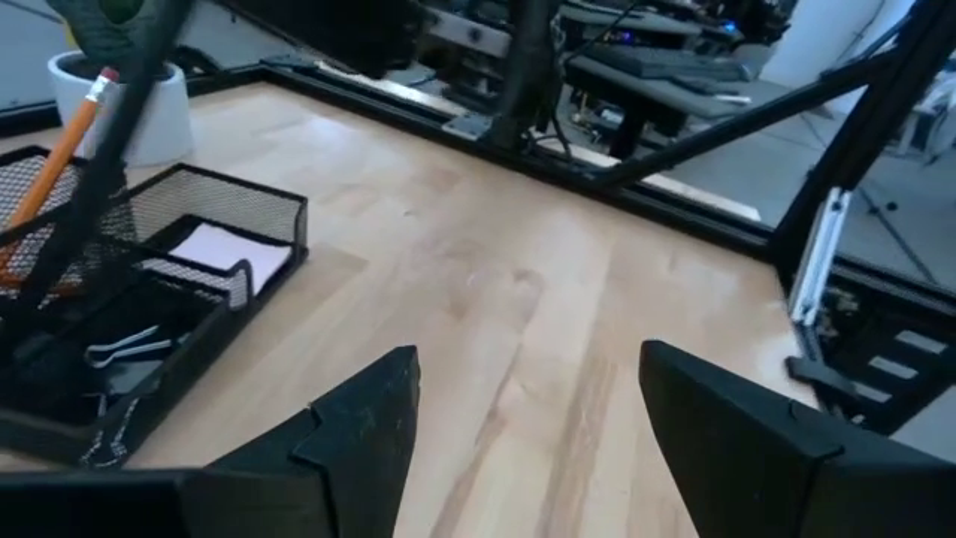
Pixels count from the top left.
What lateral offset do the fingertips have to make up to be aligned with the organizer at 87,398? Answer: 8.0 in left
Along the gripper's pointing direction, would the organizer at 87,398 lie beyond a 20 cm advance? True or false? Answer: false
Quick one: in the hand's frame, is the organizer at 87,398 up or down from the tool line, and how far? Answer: 3.2 in down
